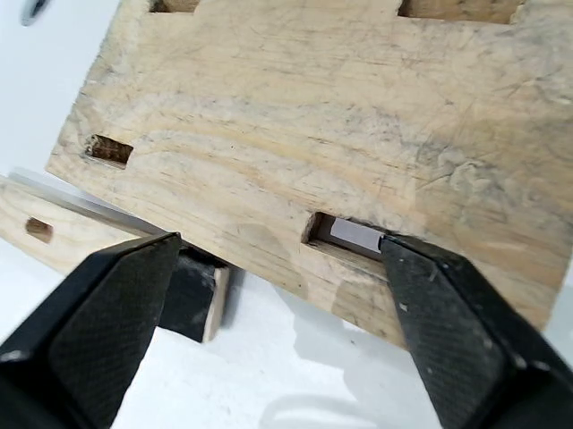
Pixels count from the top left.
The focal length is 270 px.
Query: Camera-to-surface at (341,287) range, in inches?
Result: 3.9 inches
Query: Camera-to-surface at (243,259) range, in inches?
Result: 4.4 inches
Query: Camera-to-surface at (198,258) range, in inches?
Result: 4.9 inches
Query: Camera-to-surface at (540,61) range, in inches?
Result: 3.4 inches
Query: Camera-to-surface at (85,284) range, in inches?
Result: 2.3 inches
